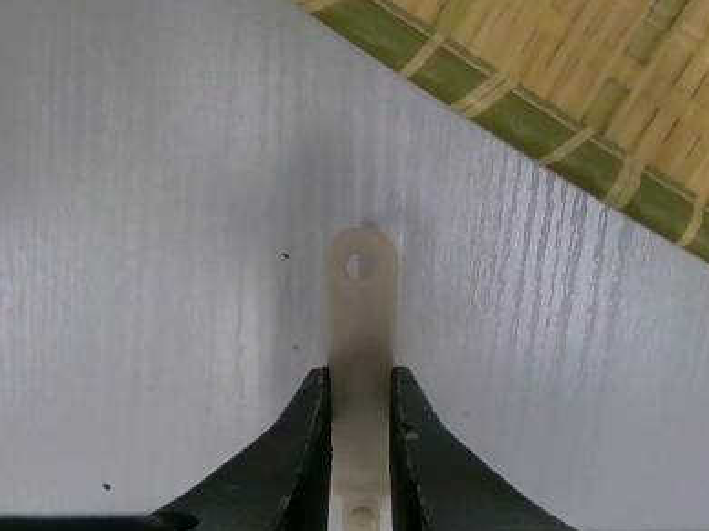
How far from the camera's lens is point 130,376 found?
0.162 m

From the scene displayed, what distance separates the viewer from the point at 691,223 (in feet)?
0.447

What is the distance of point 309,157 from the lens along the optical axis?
14.8 cm

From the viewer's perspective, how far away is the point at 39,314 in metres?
0.159

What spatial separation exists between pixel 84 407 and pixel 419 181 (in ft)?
0.301

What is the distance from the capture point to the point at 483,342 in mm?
158

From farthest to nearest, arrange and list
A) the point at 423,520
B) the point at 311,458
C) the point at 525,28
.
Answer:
the point at 525,28, the point at 311,458, the point at 423,520

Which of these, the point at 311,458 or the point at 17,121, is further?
the point at 17,121

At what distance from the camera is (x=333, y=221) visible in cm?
15.1

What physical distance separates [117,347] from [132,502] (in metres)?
0.040

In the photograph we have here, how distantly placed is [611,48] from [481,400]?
0.260 feet

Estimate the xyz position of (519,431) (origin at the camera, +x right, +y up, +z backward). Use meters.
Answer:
(0.038, -0.038, -0.163)

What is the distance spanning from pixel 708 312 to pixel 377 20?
95mm

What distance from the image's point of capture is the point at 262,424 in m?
0.165

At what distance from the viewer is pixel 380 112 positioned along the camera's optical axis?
145 millimetres

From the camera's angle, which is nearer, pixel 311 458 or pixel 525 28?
pixel 311 458

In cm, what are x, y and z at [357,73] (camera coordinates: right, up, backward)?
(0.1, 3.8, -14.3)

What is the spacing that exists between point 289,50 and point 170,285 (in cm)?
5.6

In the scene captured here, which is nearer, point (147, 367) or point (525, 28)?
point (525, 28)

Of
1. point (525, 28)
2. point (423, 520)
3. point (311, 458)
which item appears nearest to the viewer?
point (423, 520)

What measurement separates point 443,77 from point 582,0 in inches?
1.17

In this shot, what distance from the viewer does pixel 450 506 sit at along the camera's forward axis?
0.079 meters

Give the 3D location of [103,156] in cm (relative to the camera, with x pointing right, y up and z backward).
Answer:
(-5.2, 2.2, -14.9)
